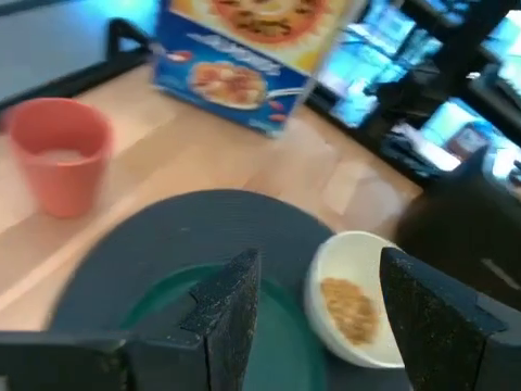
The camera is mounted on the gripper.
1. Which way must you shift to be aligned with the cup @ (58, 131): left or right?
left
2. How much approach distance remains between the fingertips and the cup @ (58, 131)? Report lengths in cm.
approximately 23.6 cm
